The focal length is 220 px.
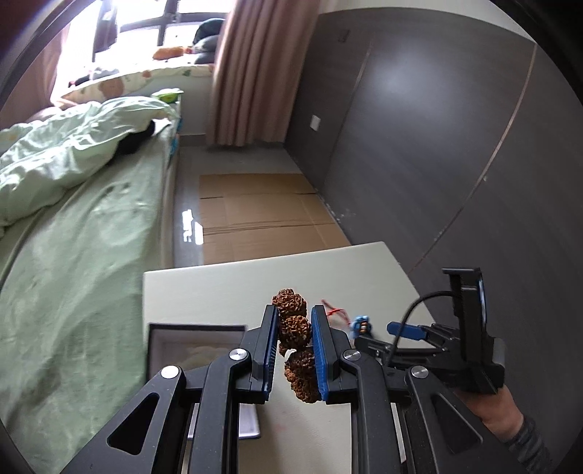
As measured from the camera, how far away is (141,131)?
490 millimetres

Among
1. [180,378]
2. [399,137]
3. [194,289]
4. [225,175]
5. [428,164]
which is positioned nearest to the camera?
[180,378]

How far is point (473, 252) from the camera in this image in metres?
0.518

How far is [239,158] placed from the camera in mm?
1450

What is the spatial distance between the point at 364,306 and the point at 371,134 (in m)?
0.818

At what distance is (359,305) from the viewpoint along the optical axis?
0.331m

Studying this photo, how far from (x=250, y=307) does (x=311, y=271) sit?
0.116m

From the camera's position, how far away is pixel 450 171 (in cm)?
55.2

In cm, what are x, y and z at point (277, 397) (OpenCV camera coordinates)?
(-1.8, 16.6, 22.1)

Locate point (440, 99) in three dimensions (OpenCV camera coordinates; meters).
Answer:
(0.494, -0.515, 0.494)

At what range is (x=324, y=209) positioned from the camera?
124.2cm

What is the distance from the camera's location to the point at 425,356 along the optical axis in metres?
0.160

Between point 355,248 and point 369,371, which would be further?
point 355,248

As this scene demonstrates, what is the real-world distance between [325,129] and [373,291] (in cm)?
110.7

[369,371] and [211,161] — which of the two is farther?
[211,161]

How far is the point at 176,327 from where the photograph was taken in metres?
0.196

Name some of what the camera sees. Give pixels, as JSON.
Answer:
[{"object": "brown bead bracelet", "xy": [295, 330]}]

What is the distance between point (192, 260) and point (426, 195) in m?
0.908
